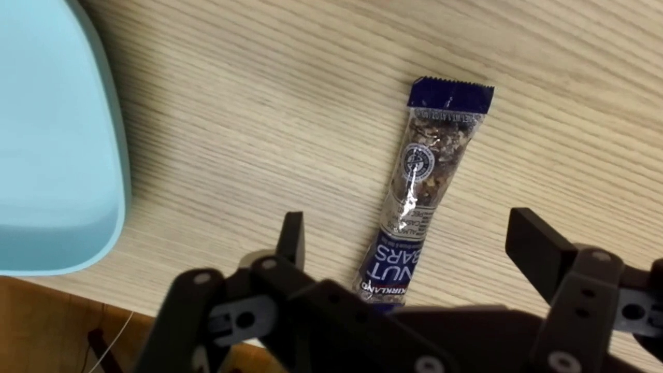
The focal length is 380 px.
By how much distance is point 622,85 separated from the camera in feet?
0.651

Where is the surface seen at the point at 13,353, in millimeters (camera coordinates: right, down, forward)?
(-1190, 620, 1415)

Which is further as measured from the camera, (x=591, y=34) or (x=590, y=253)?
(x=591, y=34)

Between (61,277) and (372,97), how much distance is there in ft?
0.816

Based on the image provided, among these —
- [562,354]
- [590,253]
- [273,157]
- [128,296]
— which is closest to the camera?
[562,354]

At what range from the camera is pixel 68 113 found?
212 millimetres

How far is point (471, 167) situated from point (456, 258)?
66mm

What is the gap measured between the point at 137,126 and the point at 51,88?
0.046 m

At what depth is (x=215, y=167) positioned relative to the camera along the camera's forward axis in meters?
0.226

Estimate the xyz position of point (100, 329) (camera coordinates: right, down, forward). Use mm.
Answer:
(-830, 506, 1351)

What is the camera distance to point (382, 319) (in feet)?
0.279

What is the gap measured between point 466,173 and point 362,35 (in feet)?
0.324

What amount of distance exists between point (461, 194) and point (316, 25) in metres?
0.127

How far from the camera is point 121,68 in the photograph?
0.202m

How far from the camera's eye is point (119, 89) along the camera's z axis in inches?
8.15

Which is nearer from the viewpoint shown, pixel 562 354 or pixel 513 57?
pixel 562 354

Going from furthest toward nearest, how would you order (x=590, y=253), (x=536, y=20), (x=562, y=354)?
(x=536, y=20) → (x=590, y=253) → (x=562, y=354)

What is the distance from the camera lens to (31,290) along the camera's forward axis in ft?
4.177

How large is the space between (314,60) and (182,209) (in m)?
0.124

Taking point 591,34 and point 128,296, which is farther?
point 128,296

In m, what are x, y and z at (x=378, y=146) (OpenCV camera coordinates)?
(0.025, -0.023, 0.218)

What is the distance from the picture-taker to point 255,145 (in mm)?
219

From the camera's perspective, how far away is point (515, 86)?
200 mm
